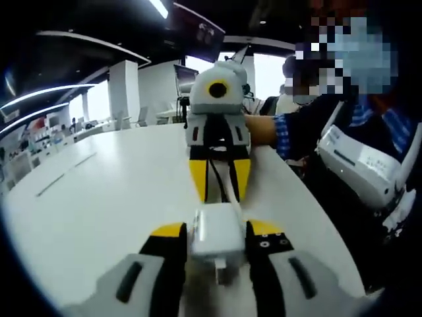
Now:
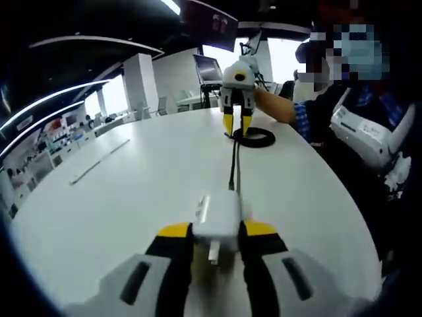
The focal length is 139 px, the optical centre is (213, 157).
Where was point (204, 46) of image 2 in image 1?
[186, 57]
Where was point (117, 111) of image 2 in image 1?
[98, 118]
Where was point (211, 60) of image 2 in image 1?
[192, 71]
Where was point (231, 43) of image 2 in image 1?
[215, 55]
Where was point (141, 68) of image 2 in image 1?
[126, 75]
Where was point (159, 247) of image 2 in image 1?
on the gripper
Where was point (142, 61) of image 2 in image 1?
[128, 68]
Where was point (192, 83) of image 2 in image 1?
[175, 95]
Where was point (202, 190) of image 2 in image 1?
[145, 233]
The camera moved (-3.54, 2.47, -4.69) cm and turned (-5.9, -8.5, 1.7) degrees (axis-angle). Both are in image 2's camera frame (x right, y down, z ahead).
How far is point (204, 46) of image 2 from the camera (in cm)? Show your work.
In image 1: (186, 57)
Lens distortion: too large to triangulate
Depth ~ 83.8 cm
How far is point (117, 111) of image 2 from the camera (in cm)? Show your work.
In image 1: (98, 118)
Lens distortion: too large to triangulate
Depth ~ 494.4 cm
